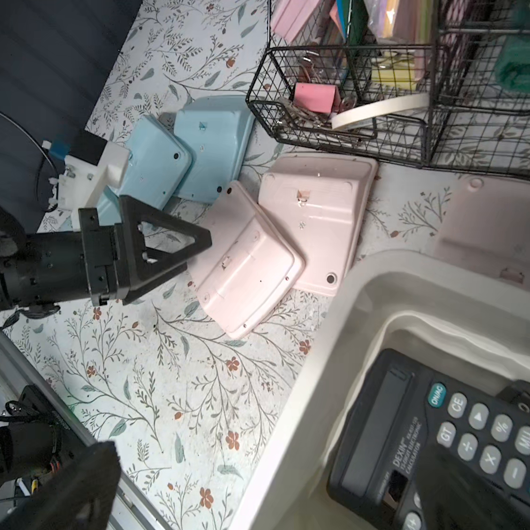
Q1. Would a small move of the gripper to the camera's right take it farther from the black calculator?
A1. no

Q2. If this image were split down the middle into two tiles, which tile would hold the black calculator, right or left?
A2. right

